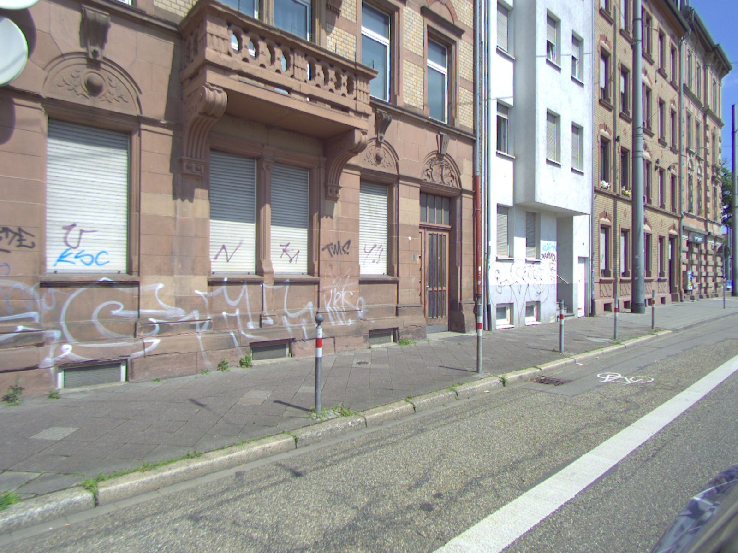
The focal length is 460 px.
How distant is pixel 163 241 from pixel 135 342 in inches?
54.9

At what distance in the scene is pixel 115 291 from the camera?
592cm

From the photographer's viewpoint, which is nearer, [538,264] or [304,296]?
[304,296]

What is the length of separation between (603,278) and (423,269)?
1020cm

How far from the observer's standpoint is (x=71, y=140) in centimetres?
573

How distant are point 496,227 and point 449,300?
2.49 m

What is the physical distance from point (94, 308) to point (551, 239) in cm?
1317

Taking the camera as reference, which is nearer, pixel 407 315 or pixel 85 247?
pixel 85 247

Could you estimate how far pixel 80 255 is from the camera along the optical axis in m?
5.83

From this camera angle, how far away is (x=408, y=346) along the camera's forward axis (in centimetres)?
915

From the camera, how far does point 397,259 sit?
9899mm

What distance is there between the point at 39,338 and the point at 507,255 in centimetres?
1089

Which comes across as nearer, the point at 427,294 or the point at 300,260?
the point at 300,260

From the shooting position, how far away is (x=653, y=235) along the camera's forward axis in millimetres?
22383

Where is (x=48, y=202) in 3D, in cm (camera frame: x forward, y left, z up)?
(554, 406, 90)

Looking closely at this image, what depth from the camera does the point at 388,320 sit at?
31.0 feet

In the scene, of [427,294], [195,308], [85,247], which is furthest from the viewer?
[427,294]

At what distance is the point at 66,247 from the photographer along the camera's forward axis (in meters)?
5.72

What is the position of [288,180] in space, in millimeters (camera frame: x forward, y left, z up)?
(8158, 1448, 1665)

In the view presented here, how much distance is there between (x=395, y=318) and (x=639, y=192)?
13.8m

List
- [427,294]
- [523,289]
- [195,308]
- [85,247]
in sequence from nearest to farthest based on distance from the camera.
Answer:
[85,247], [195,308], [427,294], [523,289]

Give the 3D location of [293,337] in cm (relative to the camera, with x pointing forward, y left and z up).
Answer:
(777, 131, -100)

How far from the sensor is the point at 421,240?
10.9 m
